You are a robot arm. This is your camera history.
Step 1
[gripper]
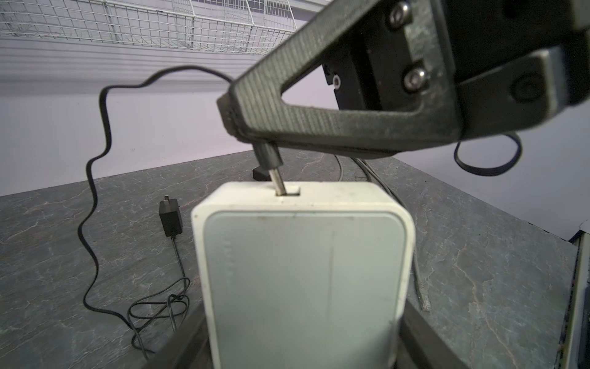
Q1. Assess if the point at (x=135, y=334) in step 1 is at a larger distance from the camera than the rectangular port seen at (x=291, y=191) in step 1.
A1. Yes

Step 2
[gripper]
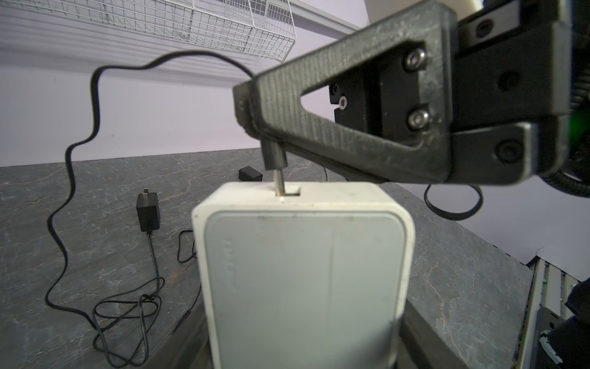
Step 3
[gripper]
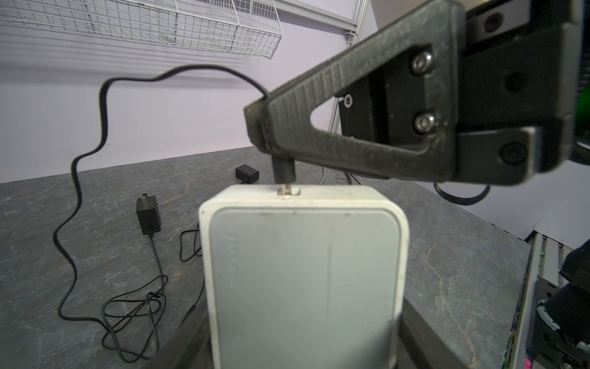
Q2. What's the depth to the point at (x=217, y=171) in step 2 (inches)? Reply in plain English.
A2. It's about 21.1 in away.

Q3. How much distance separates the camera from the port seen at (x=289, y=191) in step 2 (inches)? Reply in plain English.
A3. I'd say 2.9 in.

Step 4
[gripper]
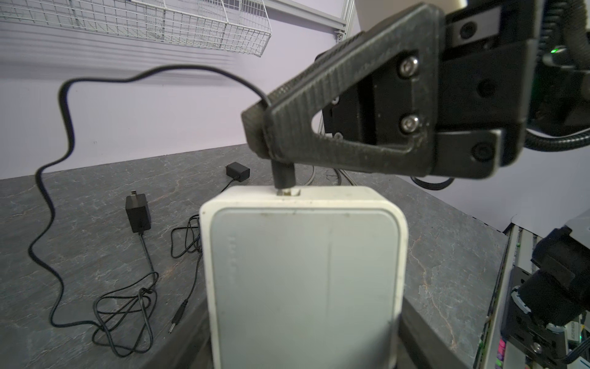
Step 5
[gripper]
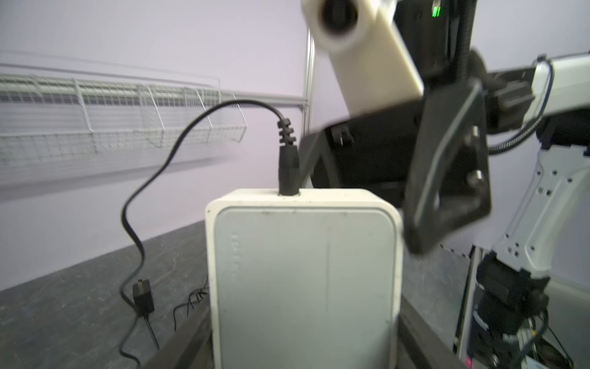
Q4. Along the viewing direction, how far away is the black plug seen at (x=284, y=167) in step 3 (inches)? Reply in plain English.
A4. About 2.9 in from the camera.

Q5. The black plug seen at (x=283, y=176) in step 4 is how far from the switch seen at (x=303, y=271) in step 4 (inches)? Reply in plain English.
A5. About 1.3 in apart.

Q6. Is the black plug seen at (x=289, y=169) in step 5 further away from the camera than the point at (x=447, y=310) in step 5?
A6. No

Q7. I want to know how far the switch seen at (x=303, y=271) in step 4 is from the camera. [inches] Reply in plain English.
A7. It's 2.9 in away.

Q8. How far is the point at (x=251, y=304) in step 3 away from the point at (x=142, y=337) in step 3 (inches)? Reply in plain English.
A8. My estimate is 10.3 in.

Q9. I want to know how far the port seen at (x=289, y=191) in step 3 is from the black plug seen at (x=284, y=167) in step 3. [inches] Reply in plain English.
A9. Looks like 0.3 in.

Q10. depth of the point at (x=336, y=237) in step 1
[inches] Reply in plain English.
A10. Around 2.5 in.

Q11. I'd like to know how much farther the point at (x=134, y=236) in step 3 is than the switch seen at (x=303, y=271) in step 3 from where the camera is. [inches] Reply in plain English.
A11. About 10.7 in.

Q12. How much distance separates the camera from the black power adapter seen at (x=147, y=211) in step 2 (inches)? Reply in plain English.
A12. Depth: 13.0 in.

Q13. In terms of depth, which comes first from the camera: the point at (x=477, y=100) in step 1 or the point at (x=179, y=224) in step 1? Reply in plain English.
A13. The point at (x=477, y=100) in step 1 is closer.

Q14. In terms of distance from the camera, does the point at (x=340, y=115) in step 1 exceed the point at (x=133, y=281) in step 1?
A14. No

